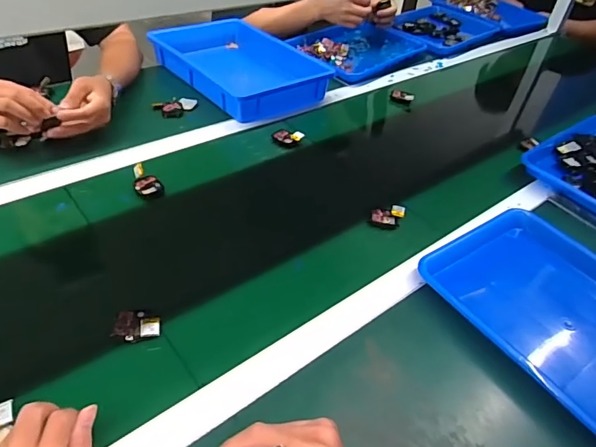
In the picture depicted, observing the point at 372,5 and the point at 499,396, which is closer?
the point at 499,396

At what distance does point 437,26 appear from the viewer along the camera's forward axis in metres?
1.333

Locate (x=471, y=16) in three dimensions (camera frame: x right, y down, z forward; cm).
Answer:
(53.7, -63.9, 139.6)

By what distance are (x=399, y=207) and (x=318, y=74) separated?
37.0 centimetres

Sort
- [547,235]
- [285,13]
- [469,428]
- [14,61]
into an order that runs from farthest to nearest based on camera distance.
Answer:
[285,13], [14,61], [547,235], [469,428]

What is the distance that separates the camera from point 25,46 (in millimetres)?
878

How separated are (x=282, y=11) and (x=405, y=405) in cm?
94.4

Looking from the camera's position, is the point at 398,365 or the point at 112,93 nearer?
the point at 398,365

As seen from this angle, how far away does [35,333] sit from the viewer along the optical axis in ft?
3.468

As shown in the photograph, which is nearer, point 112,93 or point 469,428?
point 469,428

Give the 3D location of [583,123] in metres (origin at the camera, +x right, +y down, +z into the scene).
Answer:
(0.578, -0.202, 0.916)

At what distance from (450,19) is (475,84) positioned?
2.089 feet

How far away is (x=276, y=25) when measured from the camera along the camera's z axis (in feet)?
3.609

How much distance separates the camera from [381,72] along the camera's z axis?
1046 millimetres

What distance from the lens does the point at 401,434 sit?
0.443 metres

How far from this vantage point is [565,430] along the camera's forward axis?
0.471 meters

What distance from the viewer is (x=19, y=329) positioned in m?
1.036

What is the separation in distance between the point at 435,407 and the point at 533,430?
4.40 inches

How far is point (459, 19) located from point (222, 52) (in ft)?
2.502

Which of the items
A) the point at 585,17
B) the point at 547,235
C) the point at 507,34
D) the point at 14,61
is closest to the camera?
the point at 547,235

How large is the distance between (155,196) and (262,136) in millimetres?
234

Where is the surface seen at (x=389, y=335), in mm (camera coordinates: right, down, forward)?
(104, 128, 516)

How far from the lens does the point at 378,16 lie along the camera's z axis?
112.5 cm
